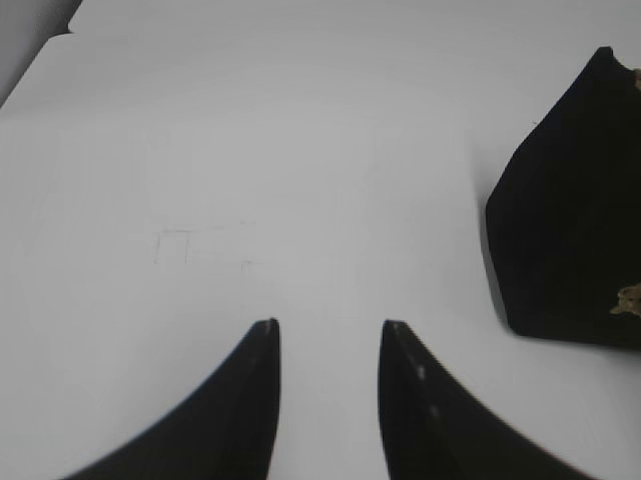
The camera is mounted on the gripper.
pixel (370, 286) range from camera (m) = 0.319
pixel (29, 364) range from camera (m) = 0.274
pixel (17, 296) range from camera (m) = 0.302
pixel (249, 107) range from camera (m) = 0.440
pixel (501, 258) range from camera (m) = 0.322
